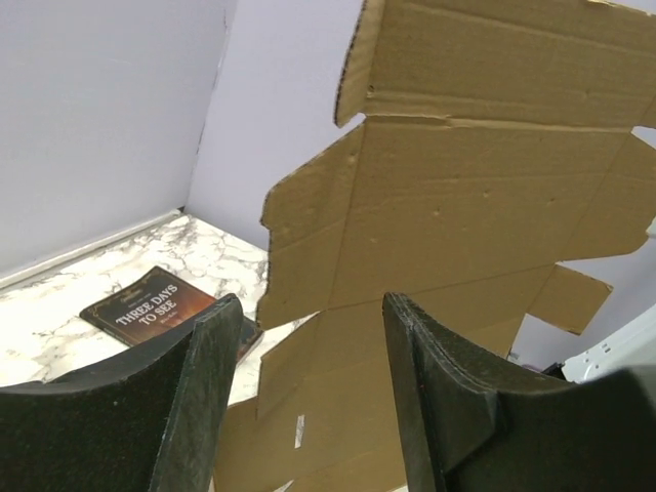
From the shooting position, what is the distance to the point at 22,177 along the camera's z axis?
510 millimetres

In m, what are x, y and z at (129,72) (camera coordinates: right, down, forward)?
(-0.307, -0.272, 0.603)

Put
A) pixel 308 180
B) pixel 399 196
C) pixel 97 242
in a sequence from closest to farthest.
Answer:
pixel 308 180 → pixel 399 196 → pixel 97 242

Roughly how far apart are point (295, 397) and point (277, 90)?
73.7cm

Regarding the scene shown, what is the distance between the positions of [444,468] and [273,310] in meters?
0.09

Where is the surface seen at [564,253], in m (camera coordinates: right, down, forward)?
(0.150, 0.001, 0.257)

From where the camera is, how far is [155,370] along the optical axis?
0.08m

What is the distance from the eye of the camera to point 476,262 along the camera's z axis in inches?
8.67

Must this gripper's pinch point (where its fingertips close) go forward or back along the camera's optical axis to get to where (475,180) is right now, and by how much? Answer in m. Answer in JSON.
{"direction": "forward", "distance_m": 0.031}

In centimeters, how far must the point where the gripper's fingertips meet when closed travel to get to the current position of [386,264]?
5.0

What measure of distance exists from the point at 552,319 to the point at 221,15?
0.78m

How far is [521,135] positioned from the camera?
0.18 metres

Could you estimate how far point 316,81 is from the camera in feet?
2.60

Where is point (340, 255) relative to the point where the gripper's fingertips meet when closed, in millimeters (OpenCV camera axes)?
(11, -17, 18)

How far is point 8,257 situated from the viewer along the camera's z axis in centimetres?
54.2

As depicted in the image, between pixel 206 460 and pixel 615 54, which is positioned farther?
pixel 615 54

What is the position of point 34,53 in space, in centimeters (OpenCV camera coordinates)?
(-34.1, -22.6, 45.6)

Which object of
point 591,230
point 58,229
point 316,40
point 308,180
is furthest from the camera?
point 316,40

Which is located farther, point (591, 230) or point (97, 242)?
point (97, 242)

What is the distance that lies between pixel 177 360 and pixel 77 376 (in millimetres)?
18

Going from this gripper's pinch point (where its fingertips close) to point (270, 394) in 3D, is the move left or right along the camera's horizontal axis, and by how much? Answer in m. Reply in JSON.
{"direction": "left", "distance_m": 0.021}

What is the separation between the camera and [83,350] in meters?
0.48

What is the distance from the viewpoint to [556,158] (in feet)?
0.64

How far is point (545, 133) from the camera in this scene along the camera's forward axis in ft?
0.60

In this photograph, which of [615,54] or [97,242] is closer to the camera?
[615,54]

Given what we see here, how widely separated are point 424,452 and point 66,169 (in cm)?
65.0

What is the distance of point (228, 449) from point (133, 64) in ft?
2.01
